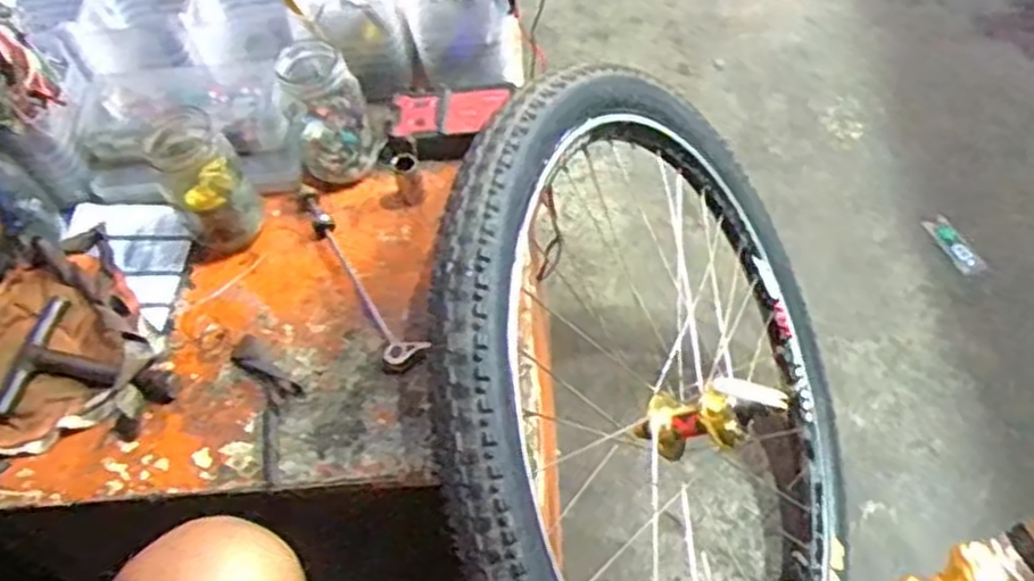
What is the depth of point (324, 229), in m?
0.665
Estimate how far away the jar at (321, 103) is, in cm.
69.8
